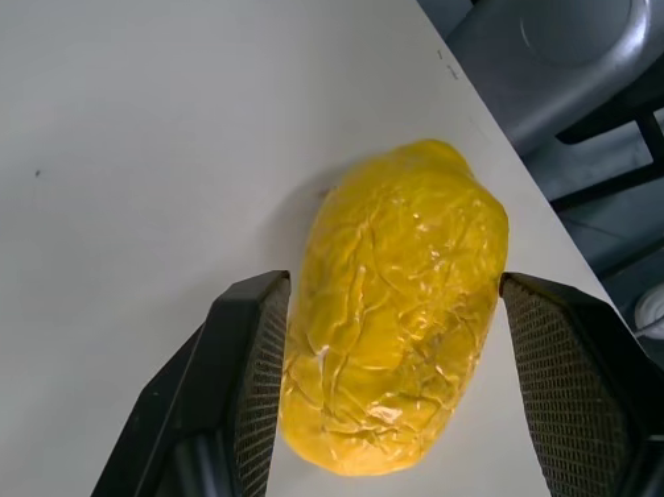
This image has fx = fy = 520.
- Let me know the depth of the lemon seen at (392, 302).
- 10 cm, roughly.
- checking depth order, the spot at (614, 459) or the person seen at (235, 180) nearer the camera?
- I can't see the person here.
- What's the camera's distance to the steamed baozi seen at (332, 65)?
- I don't see the steamed baozi anywhere in the frame.
